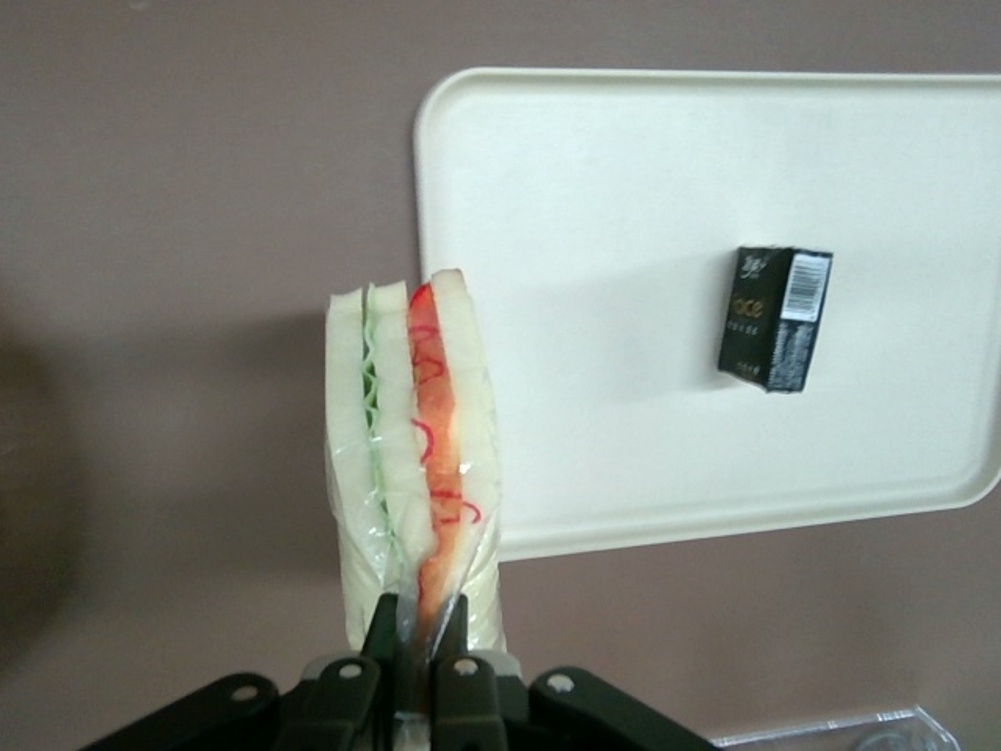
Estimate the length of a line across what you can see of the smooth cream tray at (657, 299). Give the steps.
True size: about 27.5 cm
Edges: (707, 72), (707, 537)
Size in the image = 537 - 72 = 465 px
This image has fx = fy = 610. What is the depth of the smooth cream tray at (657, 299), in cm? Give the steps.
Distance = focal length * true size / size in the image = 610 * 27.5 / 465 = 36.1 cm
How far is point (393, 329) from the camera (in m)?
0.21
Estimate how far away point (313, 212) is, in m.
0.31
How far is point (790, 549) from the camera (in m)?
0.41
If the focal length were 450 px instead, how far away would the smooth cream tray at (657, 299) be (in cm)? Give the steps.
Distance = focal length * true size / size in the image = 450 * 27.5 / 465 = 26.6 cm
